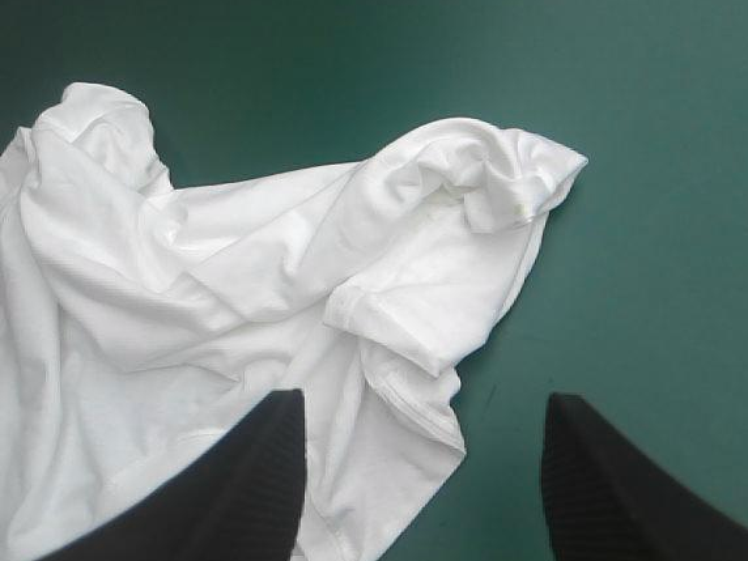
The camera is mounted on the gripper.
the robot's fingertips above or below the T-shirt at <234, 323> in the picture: below
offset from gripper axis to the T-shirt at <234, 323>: 12 cm left; 12 cm down
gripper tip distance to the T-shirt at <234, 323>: 34 cm
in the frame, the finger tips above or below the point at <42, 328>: below
